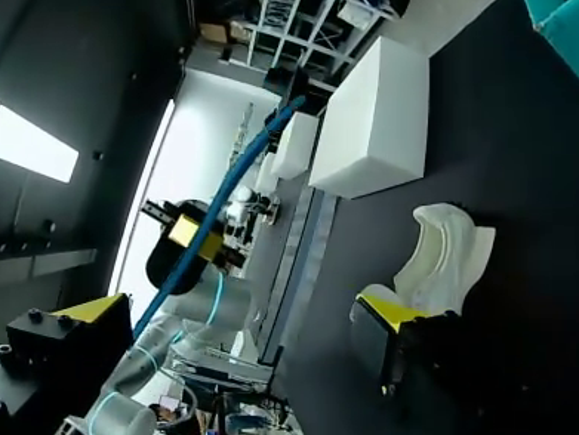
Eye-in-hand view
The distance between the lens and the white box at (375, 119) is 57 centimetres.
As the crow flies, the point at (329, 89) to the sneaker at (443, 250) is 378 centimetres.
Of the point at (187, 74) and the sneaker at (443, 250), nearest the camera position is the sneaker at (443, 250).
Comparing the point at (304, 206) with the point at (36, 52), the object at greater depth is the point at (36, 52).
From the point at (264, 79) to the white box at (375, 119) it is 448 centimetres.
The estimated depth of the point at (213, 163) from the camera is 476 centimetres.
